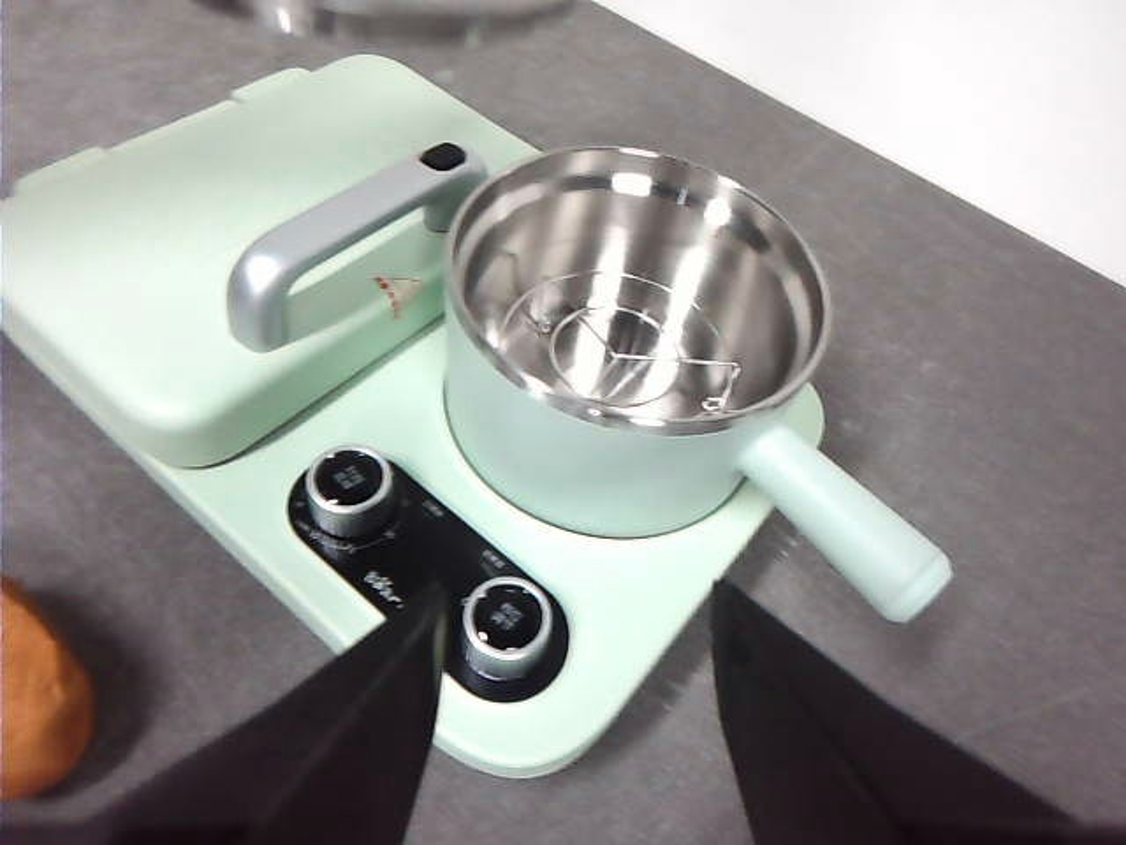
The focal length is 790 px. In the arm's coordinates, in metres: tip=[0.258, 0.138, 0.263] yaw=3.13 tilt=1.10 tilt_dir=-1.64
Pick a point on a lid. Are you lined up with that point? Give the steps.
Lid: pixel (127, 236)
Where the gripper would land if lowered vertically: below the picture
Error right in the picture ≈ -0.190 m
Error up in the picture ≈ 0.239 m
Picture right, in the arm's axes = (cos(yaw), sin(yaw)) = (cos(3.13), sin(3.13)) = (-1.000, 0.012)
Picture up, in the arm's axes = (-sin(yaw), cos(yaw)) = (-0.012, -1.000)
Move = error right × picture right + error up × picture up = -0.190 × (-1.000, 0.012) + 0.239 × (-0.012, -1.000) = (0.187, -0.241) m
Goal = tip + move = (0.258, 0.138) + (0.187, -0.241) = (0.445, -0.103) m
Distance to move = √(0.187² + (-0.241)²) = 0.305 m
Lined up (within 0.02 m)? 0.305 ≥ 0.02, so no
